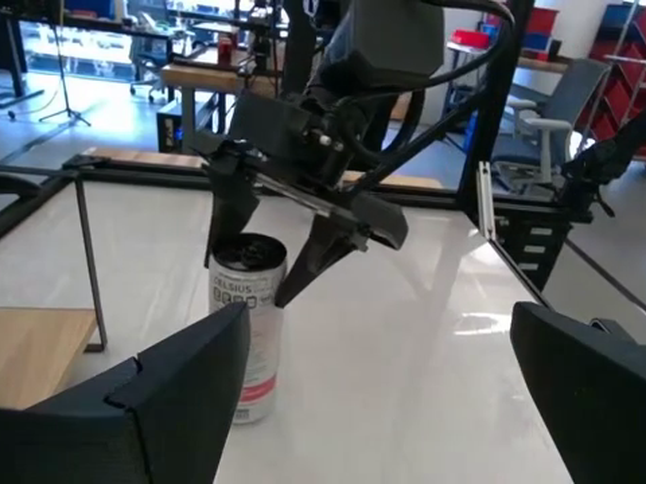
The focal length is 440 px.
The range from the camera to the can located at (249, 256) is 31.7 cm.
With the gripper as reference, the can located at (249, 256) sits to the left.
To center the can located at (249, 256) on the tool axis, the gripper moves 7.8 cm to the left and 6.0 cm down.
